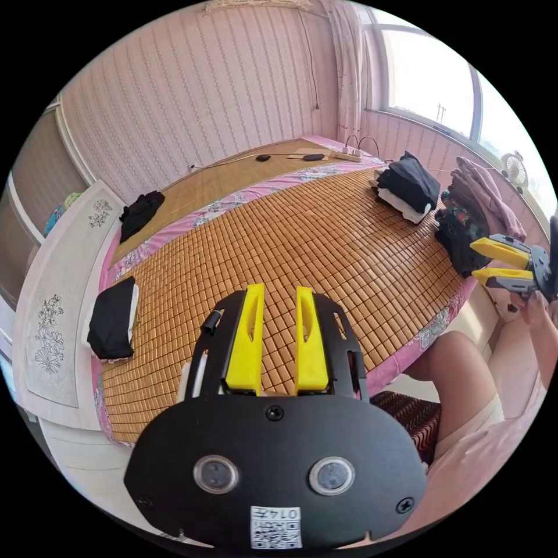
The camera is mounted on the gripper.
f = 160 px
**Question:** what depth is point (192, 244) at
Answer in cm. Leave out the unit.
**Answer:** 76.6

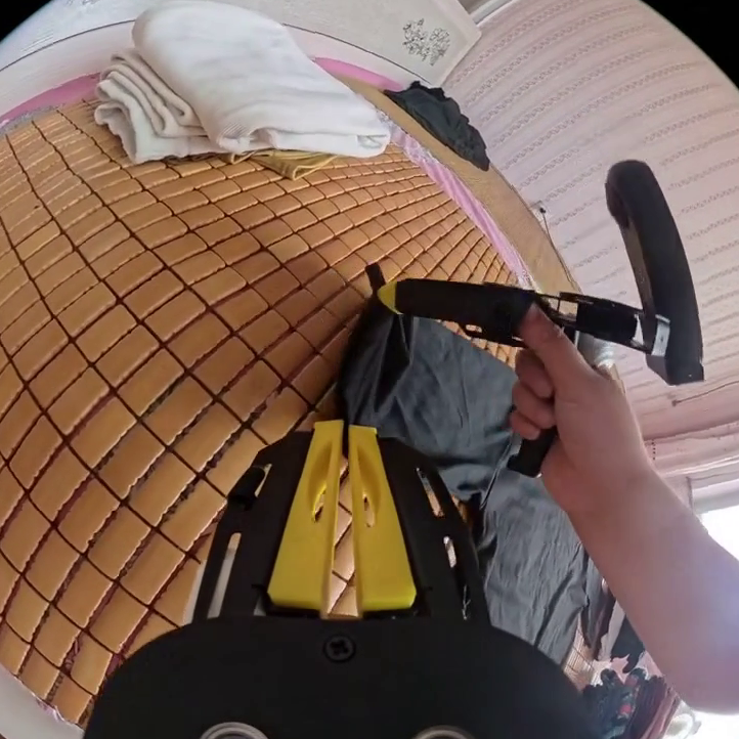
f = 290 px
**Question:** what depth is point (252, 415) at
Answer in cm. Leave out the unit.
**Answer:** 20.3

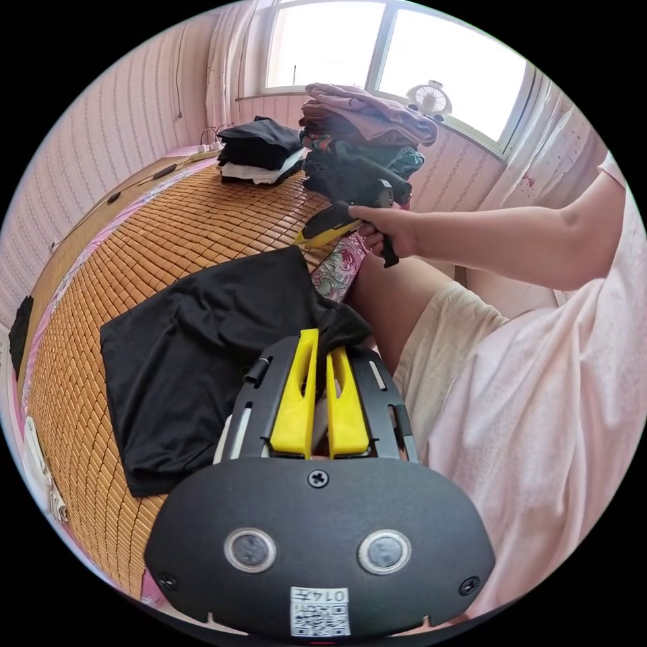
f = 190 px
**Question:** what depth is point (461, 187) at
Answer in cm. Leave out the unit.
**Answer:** 103.0

